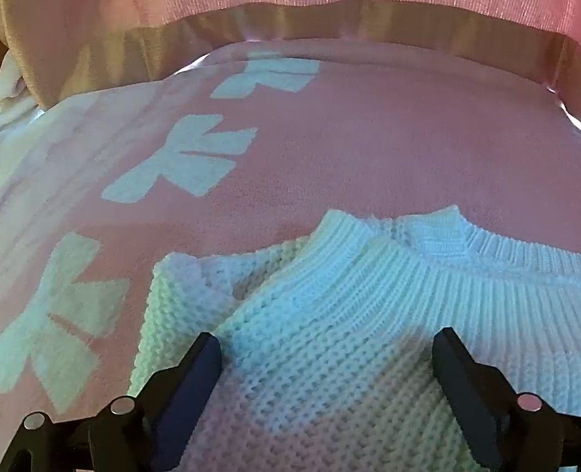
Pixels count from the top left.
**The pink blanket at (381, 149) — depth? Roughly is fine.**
23 centimetres

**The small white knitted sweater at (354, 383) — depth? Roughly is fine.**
11 centimetres

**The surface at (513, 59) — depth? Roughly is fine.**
29 centimetres

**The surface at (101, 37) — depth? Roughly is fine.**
31 centimetres

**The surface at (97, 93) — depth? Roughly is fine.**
35 centimetres

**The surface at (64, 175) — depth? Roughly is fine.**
25 centimetres

